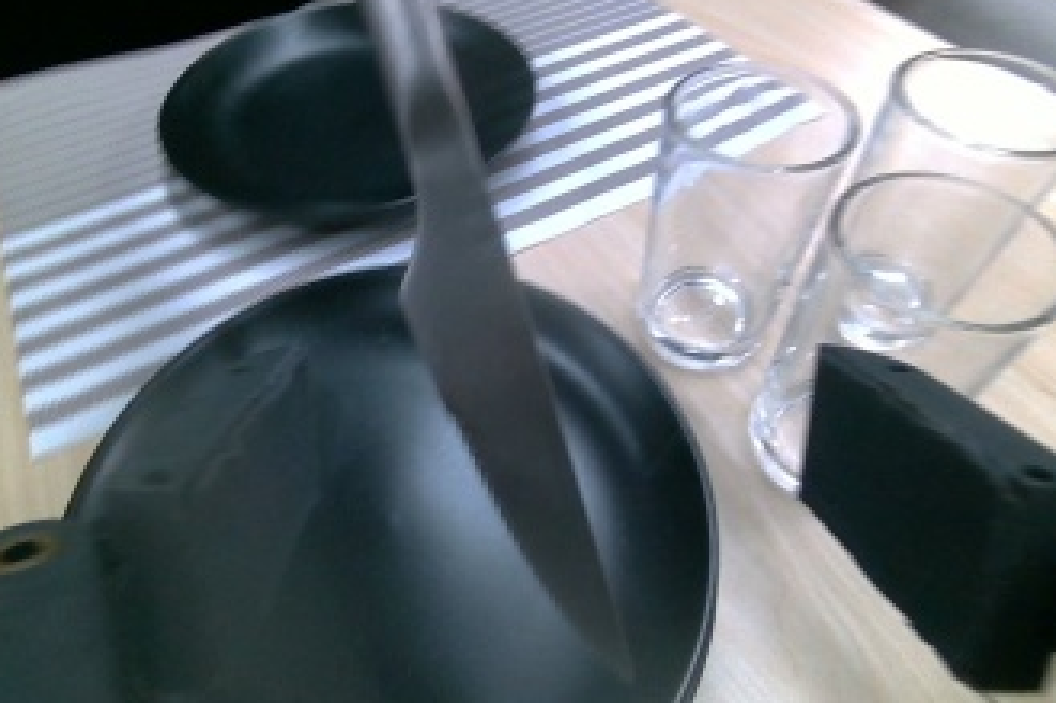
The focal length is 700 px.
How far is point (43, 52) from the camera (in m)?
1.023
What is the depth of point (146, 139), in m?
0.419
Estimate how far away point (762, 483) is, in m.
0.265
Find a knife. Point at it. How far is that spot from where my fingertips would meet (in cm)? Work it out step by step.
Where the fingertips would meet: pixel (554, 382), depth ≈ 11.2 cm
Knife: pixel (470, 303), depth ≈ 12.4 cm
Ahead = object depth - fingertip depth = 12.4 - 11.2 = 1.2 cm
Right of the fingertips ≈ -1.4 cm
Down from the fingertips ≈ -1.3 cm
Total distance = √(ahead² + right² + down²) = √(1.2² + (-1.4)² + (-1.3)²) = 2.3 cm
